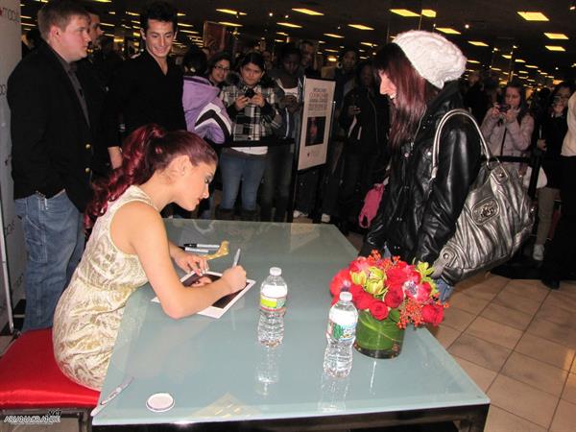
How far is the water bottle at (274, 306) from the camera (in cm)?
128.3
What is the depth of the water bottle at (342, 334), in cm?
116.0
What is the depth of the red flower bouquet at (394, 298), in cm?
119.1
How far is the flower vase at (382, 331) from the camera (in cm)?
122.7
